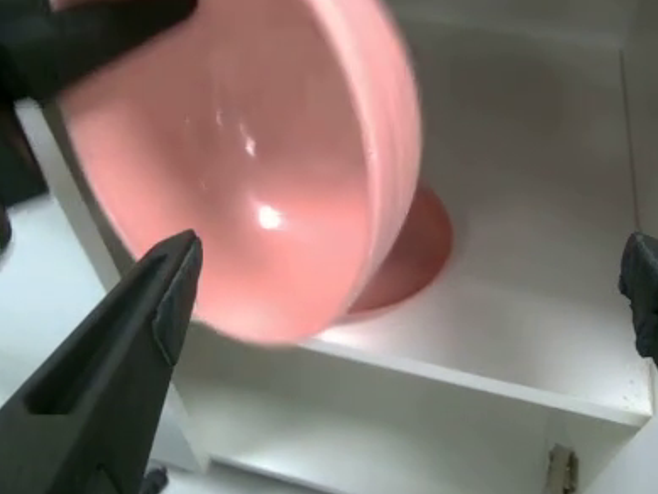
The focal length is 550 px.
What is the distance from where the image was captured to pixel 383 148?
0.445 feet

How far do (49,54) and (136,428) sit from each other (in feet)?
0.464

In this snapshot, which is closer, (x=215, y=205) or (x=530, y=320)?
(x=215, y=205)

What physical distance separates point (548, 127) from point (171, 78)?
1.280ft

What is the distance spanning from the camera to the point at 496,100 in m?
0.528

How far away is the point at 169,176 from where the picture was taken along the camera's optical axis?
232 millimetres

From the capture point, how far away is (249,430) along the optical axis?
623 millimetres

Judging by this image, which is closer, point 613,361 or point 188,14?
point 188,14

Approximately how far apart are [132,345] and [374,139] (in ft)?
0.240

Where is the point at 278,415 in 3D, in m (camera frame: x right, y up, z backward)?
(-0.055, -0.194, -0.630)

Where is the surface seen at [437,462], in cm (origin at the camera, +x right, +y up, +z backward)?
(11.9, -23.4, -57.6)

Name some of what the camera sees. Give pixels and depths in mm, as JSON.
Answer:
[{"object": "cabinet shelf", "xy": [515, 356], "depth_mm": 352}, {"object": "pink dish", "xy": [422, 259], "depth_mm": 386}]

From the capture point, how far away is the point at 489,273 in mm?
396

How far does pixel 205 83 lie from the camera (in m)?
0.220

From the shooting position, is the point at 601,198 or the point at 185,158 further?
the point at 601,198

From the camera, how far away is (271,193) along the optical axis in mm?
225

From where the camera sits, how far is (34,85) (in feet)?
0.616

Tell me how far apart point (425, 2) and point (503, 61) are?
0.440 feet
